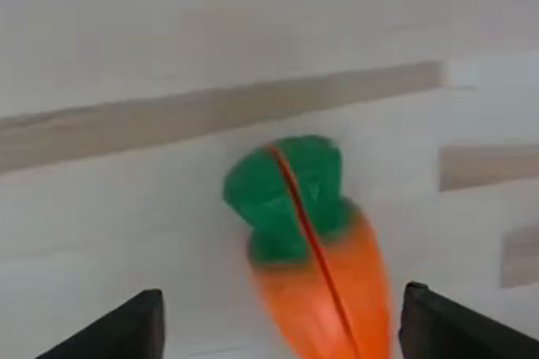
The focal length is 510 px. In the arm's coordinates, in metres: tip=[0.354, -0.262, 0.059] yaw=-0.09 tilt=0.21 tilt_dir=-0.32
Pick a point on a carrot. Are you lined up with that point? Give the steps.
Carrot: pixel (314, 267)
Going straight down, the gripper lands at: (225, 209)
Gap right in the picture ≈ 0.017 m
Gap up in the picture ≈ -0.004 m
Picture right, in the arm's axes = (cos(yaw), sin(yaw)) = (cos(-0.09), sin(-0.09)) = (0.996, -0.090)
Picture up, in the arm's axes = (-sin(yaw), cos(yaw)) = (0.090, 0.996)
Move = gap right * picture right + gap up * picture up = 0.017 * (0.996, -0.090) + (-0.004) * (0.090, 0.996) = (0.017, -0.006) m
Target = tip + move = (0.354, -0.262) + (0.017, -0.006) = (0.371, -0.268) m
Distance to move = sqrt(0.017^2 + (-0.006)^2) = 0.018 m
Lined up (within 0.02 m)? 0.018 < 0.02, so yes
